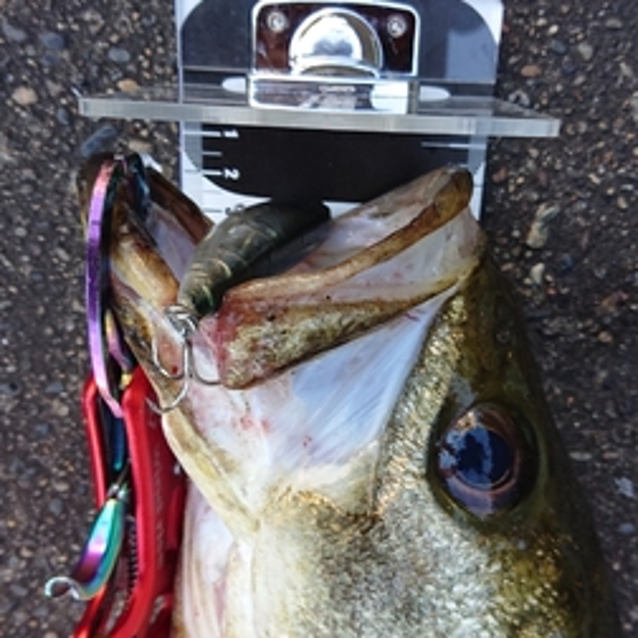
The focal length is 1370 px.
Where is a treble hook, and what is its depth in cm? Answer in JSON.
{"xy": [188, 355], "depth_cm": 32.0}
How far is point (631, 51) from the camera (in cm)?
45.9
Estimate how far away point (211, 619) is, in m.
0.363
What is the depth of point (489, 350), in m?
0.339
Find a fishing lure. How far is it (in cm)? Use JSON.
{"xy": [236, 264], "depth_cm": 31.0}
